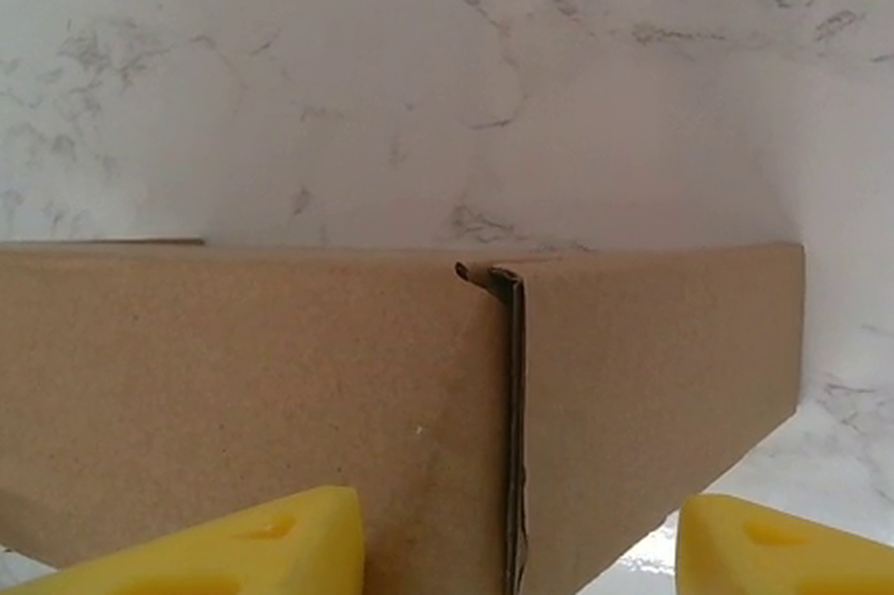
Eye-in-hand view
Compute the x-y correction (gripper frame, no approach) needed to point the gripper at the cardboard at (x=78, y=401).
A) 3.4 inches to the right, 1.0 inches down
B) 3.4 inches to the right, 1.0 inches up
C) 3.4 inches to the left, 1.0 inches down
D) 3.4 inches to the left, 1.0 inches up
C)
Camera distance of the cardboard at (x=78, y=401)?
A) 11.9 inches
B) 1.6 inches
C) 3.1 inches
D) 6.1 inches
D)
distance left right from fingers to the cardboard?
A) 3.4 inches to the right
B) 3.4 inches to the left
B)
